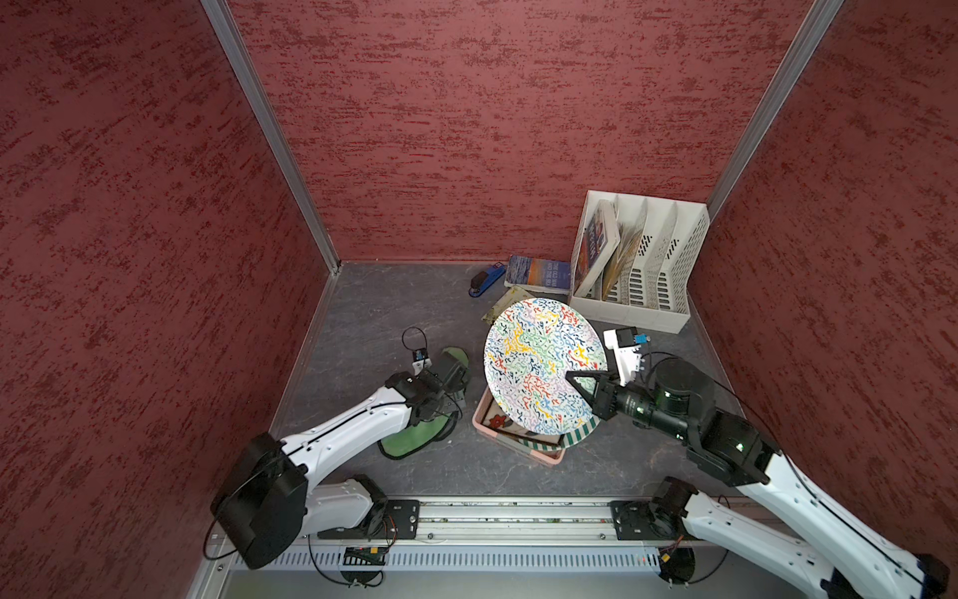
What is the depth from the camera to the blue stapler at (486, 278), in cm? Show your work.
Opposite edges: (469, 295), (502, 262)
True span ~ 15.6 cm
Span in pixels = sqrt((502 - 469)**2 + (295 - 262)**2) = 47 px
Focal length ~ 360 px
Distance = focal length * true span / span in pixels = 360 * 15.6 / 47 = 119.5 cm
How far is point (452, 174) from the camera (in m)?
1.006
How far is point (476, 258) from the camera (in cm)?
125.8
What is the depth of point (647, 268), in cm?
119.1
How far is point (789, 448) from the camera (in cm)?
81.5
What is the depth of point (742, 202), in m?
0.970
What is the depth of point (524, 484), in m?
0.802
